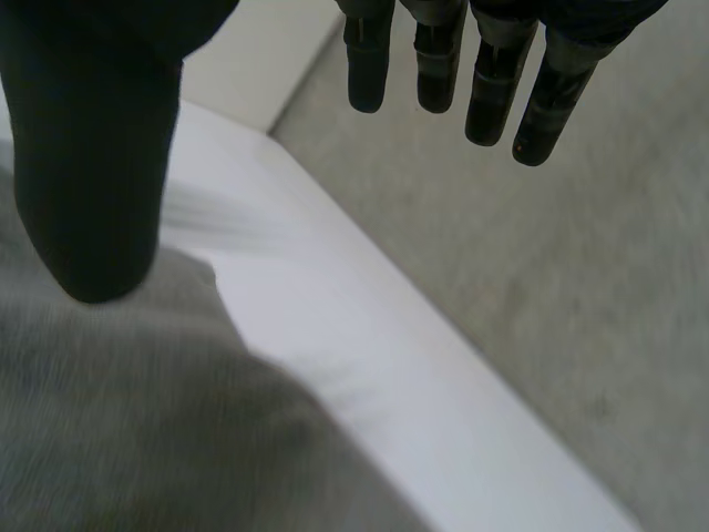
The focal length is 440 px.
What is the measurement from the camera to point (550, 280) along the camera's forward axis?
2.019ft

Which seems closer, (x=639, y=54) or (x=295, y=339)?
(x=295, y=339)

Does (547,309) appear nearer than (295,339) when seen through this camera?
No

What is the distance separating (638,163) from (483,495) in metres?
0.46

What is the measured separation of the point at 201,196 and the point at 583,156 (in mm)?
512

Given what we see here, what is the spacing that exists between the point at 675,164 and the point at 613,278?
0.526 ft

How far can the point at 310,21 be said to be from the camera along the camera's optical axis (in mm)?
793

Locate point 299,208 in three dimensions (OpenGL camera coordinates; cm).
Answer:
(-7.8, 8.3, -67.6)

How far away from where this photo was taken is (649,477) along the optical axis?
0.53m

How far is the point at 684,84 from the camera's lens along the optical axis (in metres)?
0.55

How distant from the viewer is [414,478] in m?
0.35

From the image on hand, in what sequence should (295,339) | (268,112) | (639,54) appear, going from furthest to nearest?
(268,112) > (639,54) > (295,339)

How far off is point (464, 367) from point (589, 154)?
1.123 feet

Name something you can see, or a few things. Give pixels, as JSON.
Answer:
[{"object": "cloth", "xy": [134, 433]}]

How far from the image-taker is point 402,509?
12.31 inches

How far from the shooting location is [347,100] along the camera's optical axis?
0.85 metres

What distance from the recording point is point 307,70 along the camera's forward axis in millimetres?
861

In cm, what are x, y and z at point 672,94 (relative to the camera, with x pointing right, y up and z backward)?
(41.3, 21.5, -55.3)
